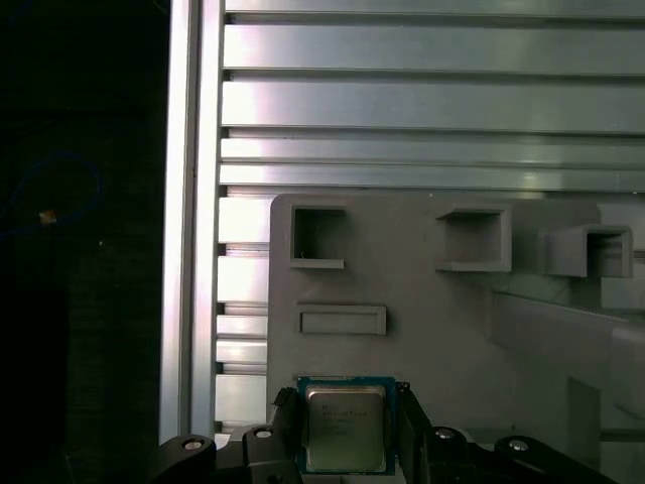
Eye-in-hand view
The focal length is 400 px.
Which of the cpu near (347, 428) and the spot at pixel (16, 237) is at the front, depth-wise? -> cpu near (347, 428)
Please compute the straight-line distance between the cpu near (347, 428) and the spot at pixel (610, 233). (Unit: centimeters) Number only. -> 19.0
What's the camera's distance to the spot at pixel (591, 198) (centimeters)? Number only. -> 26.7
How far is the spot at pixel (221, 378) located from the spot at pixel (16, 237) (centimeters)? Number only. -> 117.7
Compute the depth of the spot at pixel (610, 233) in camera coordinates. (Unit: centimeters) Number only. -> 22.5
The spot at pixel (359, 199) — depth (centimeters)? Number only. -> 26.2
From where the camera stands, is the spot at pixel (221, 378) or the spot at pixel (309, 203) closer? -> spot at pixel (309, 203)
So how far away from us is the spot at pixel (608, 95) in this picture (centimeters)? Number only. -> 26.7
